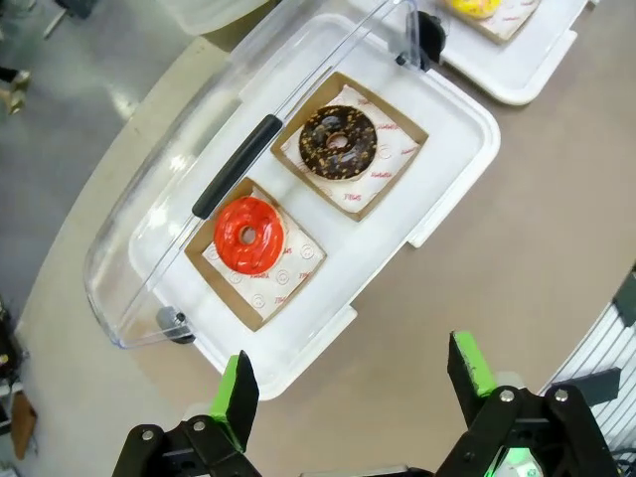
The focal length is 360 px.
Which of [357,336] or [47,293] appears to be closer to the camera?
[357,336]

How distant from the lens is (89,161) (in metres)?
1.672

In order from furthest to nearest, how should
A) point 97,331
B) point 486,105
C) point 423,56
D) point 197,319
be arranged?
point 97,331 → point 197,319 → point 486,105 → point 423,56

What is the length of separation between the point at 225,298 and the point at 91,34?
7.936 ft

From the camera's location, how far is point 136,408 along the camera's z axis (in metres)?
1.511

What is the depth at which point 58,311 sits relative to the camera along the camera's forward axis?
65.71 inches

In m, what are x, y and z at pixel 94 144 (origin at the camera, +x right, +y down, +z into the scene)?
(-1.221, -0.542, 1.673)

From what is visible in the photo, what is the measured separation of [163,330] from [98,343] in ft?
5.052

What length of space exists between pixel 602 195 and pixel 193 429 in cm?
50.3

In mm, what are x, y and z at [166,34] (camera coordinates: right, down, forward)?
(-819, -1137, 1616)

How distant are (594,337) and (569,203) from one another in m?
0.292

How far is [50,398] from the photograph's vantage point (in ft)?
5.545

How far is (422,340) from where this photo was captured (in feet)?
1.349

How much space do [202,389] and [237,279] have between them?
174mm

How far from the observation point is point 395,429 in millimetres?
414

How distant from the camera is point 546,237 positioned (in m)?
0.380

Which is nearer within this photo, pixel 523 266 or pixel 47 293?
pixel 523 266

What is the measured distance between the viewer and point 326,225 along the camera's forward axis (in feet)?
1.425

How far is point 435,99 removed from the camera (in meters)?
0.403

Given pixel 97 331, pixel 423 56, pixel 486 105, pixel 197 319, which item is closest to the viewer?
pixel 423 56

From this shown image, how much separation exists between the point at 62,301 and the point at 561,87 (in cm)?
225.5

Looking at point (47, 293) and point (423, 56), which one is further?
point (47, 293)

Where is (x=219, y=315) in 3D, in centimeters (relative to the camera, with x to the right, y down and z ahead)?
(-12.7, 9.4, 45.1)
